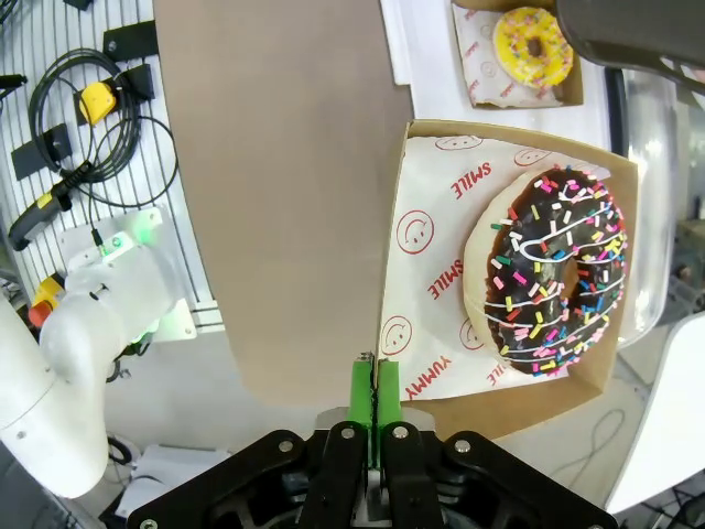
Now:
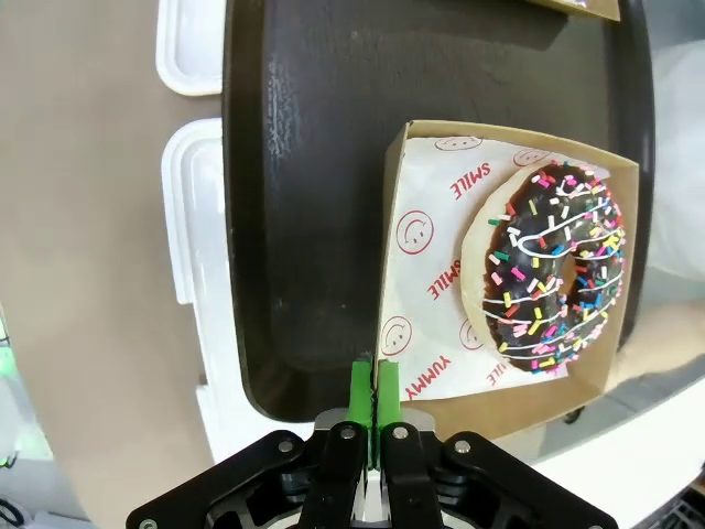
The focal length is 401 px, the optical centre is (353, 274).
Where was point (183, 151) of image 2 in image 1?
out of view
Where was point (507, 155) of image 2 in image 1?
moved
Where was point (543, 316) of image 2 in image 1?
moved
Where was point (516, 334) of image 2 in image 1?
moved
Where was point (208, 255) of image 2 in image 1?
[422, 43]
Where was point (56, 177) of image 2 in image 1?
out of view
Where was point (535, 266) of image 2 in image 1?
moved
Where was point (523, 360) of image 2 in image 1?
moved
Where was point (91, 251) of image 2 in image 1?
[293, 49]
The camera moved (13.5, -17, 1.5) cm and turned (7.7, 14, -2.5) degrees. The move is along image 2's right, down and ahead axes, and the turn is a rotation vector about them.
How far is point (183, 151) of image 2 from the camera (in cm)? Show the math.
In image 1: out of view, so can't triangulate
Depth by eye ≈ 34.7 cm
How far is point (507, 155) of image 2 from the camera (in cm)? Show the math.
In image 1: it moved, so can't triangulate
Depth by eye ≈ 15.0 cm
